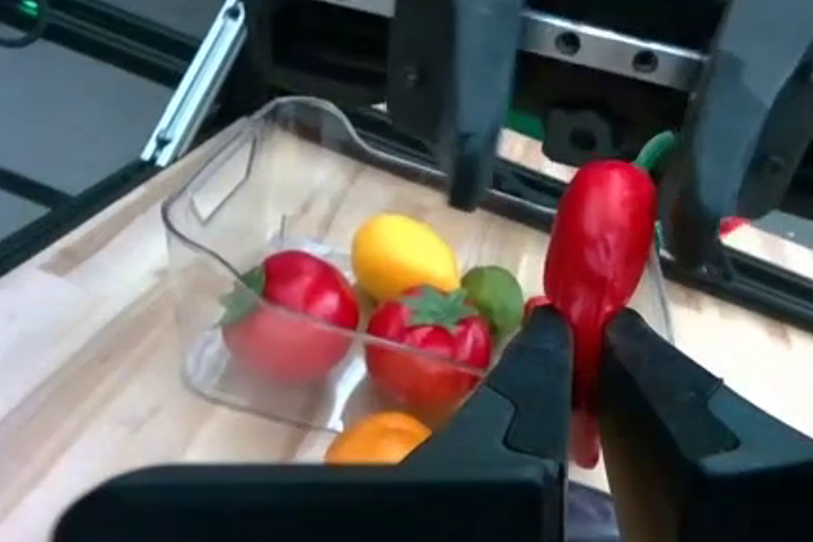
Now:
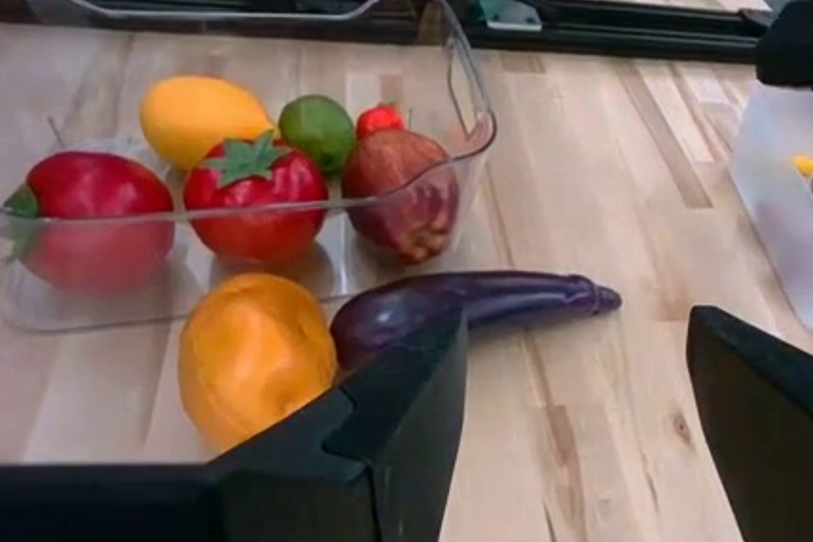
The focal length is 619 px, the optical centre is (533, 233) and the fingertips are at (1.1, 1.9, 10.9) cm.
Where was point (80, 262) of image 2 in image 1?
[265, 347]
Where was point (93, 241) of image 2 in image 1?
[285, 333]
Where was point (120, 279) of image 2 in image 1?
[289, 375]
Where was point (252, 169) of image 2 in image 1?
[440, 319]
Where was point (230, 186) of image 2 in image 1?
[415, 327]
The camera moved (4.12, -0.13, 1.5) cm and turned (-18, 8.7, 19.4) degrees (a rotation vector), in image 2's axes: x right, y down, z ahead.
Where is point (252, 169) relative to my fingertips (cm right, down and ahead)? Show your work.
Same point in image 1: (440, 319)
Lens distortion: small
Without the rotation = (440, 319) rotated by (18, -8.7, -19.4) degrees = (344, 169)
Disparity in x = 344 - 252 = 92 px
Pixels from centre = 344 - 533 = -189 px
Depth = (focal length * move right - pixels from centre * move ahead) / disparity = (619 * 4.12 - (-189) * 1.5) / 92 = (2550.28 - (-283.5)) / 92 = 2833.78 / 92 = 30.8 cm
Right of the camera = (x - centre x) * depth / focal length = (252 - 533) * 30.8 / 619 = -14.0 cm
Down from the camera = (y - centre y) * depth / focal length = (169 - 233) * 30.8 / 619 = -3.2 cm
Offset = (right, down, depth) - fingertips = (-14.0, -3.2, 30.8) - (1.1, 1.9, 10.9) = (-15.1, -5.1, 19.9) cm
Would closing now pinch that exact spot? no
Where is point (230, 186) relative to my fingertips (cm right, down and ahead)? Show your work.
Same point in image 1: (415, 327)
Lens distortion: small
Without the rotation = (415, 327) rotated by (18, -8.7, -19.4) degrees = (323, 186)
Disparity in x = 323 - 230 = 93 px
Pixels from centre = 323 - 533 = -210 px
Depth = (focal length * move right - pixels from centre * move ahead) / disparity = (619 * 4.12 - (-210) * 1.5) / 93 = (2550.28 - (-315)) / 93 = 2865.28 / 93 = 30.8 cm
Right of the camera = (x - centre x) * depth / focal length = (230 - 533) * 30.8 / 619 = -15.1 cm
Down from the camera = (y - centre y) * depth / focal length = (186 - 233) * 30.8 / 619 = -2.3 cm
Offset = (right, down, depth) - fingertips = (-15.1, -2.3, 30.8) - (1.1, 1.9, 10.9) = (-16.2, -4.2, 19.9) cm
Would closing now pinch that exact spot? no
